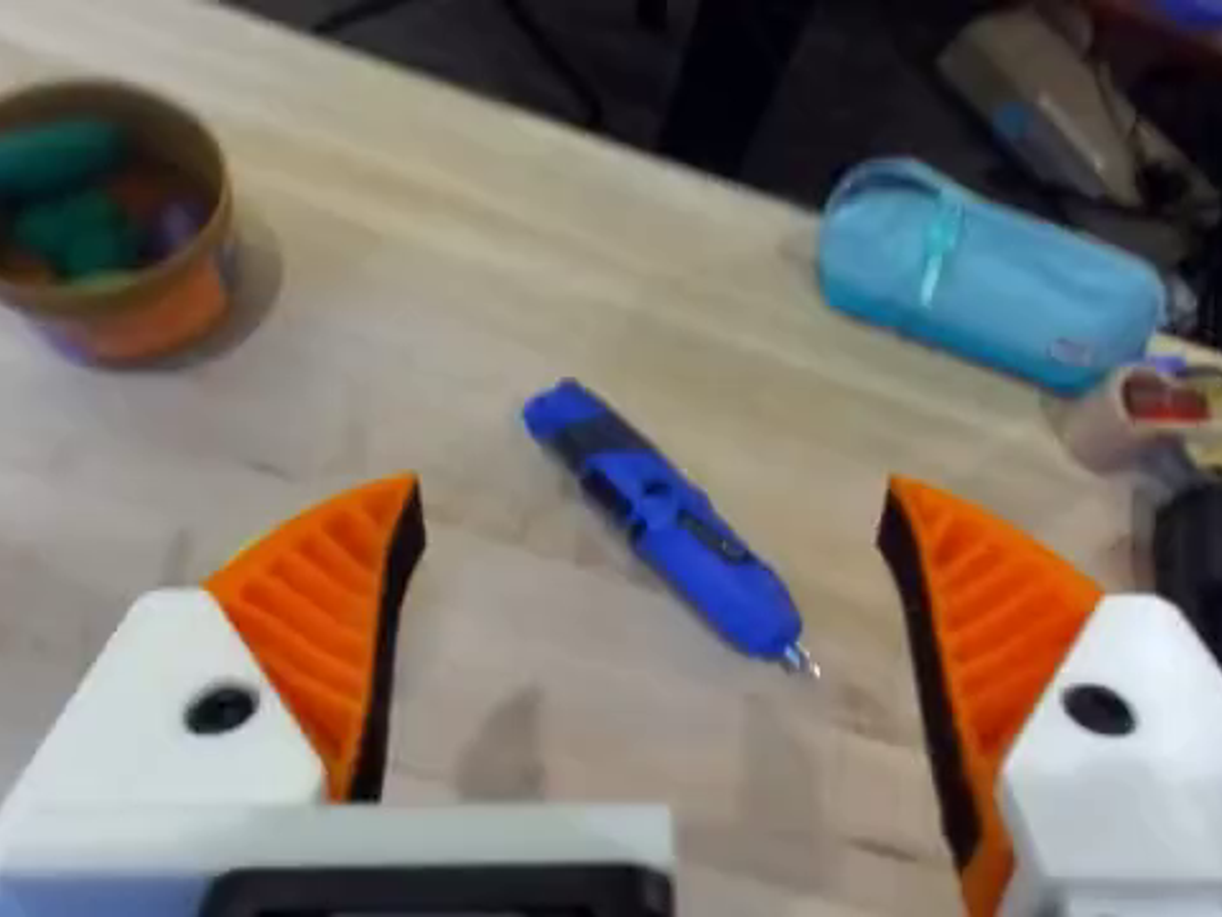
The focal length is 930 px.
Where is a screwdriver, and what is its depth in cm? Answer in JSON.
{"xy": [665, 526], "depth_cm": 50.6}
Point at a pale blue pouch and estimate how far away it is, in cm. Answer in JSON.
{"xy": [983, 276], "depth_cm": 60.7}
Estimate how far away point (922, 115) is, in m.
1.879
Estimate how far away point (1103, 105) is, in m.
1.828
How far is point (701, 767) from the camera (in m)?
0.513
